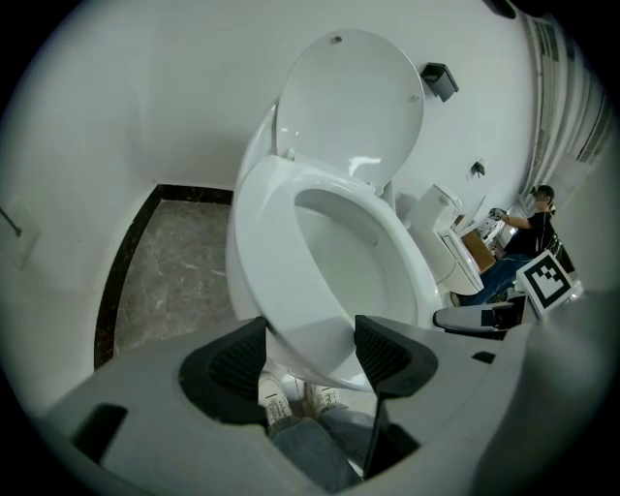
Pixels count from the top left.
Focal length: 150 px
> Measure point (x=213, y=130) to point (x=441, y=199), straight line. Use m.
1.250 metres
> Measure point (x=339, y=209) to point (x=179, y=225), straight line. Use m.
0.688 metres
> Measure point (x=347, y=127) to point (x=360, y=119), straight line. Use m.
0.042 metres
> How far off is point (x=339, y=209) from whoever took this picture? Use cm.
36.1 centimetres
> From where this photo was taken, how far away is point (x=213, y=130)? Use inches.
17.0 inches
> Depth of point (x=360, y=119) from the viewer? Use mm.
280 millimetres
